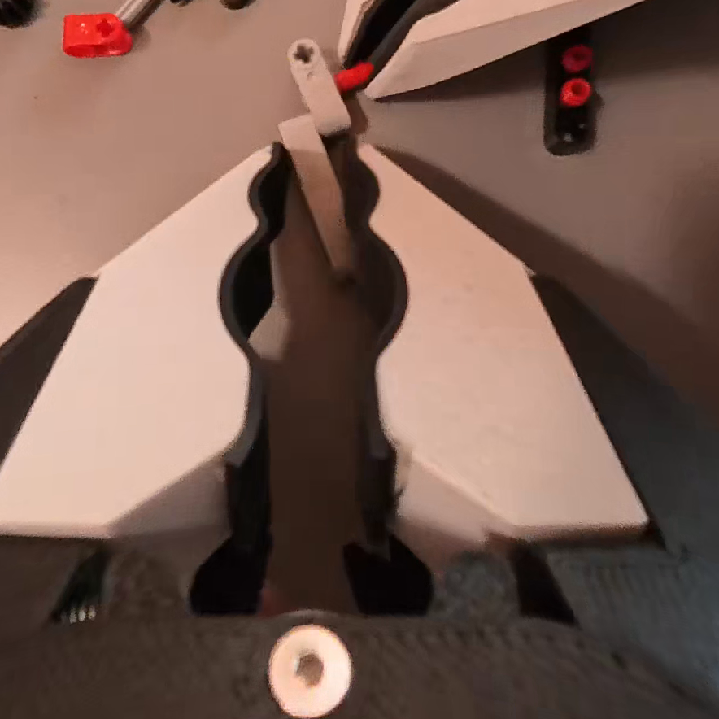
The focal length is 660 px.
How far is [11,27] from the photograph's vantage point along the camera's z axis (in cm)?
14.2

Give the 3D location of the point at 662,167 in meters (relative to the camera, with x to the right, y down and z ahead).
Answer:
(0.070, -0.046, 0.150)

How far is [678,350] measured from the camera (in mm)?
153

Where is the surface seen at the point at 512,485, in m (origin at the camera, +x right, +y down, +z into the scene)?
(0.015, 0.011, 0.072)

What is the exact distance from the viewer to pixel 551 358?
3.34 inches

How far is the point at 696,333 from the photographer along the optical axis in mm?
153

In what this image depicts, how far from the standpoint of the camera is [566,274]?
0.151m

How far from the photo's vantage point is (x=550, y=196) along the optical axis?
0.491 feet

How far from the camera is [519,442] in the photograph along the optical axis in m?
0.076

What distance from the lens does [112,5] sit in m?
0.143

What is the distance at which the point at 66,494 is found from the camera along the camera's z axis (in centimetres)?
6.8

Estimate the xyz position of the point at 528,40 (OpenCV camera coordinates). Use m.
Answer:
(0.032, -0.061, 0.116)
